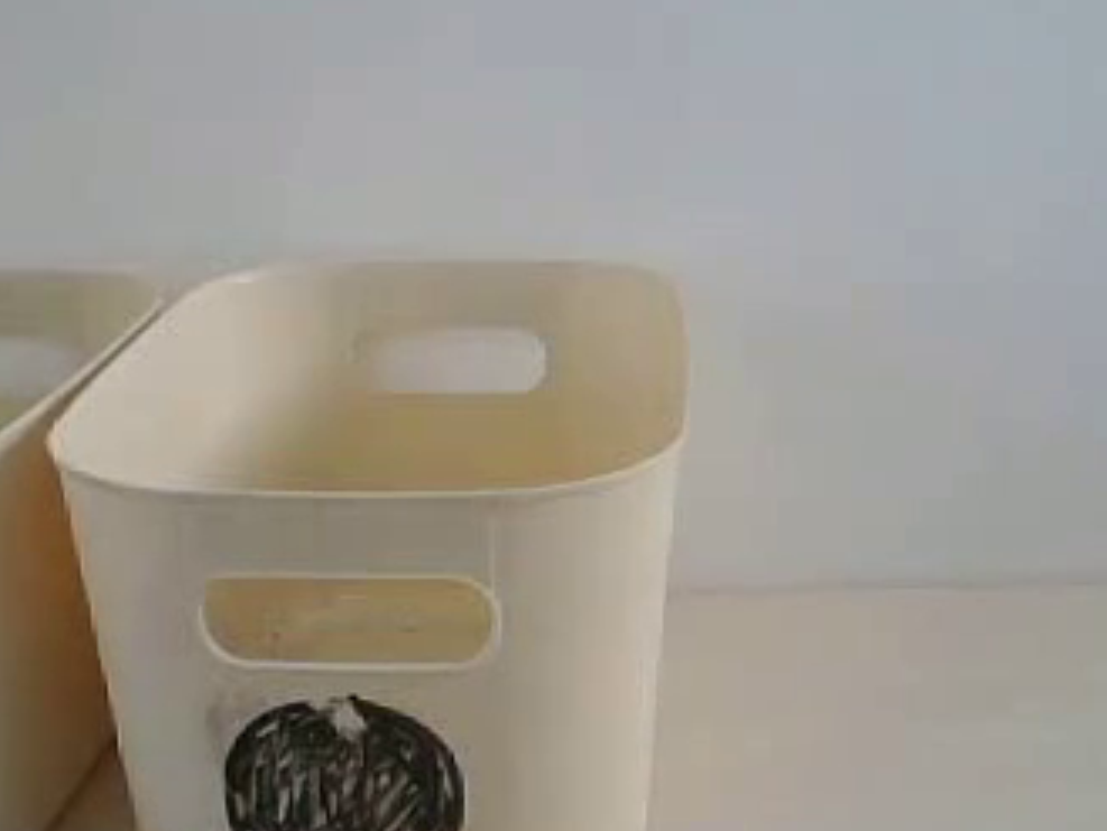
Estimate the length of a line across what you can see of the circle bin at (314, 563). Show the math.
Real size: about 15.7 cm
Opposite edges: (89, 593), (664, 593)
Size in pixels = 664 - 89 = 575 px
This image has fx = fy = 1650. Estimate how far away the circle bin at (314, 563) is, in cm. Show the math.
Depth = focal length * real size / size in pixels = 1650 * 15.7 / 575 = 45.1 cm
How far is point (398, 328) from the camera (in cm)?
63.3
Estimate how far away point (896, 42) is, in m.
0.588
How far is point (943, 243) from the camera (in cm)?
62.3
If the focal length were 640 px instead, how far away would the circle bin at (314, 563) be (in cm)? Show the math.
Depth = focal length * real size / size in pixels = 640 * 15.7 / 575 = 17.5 cm
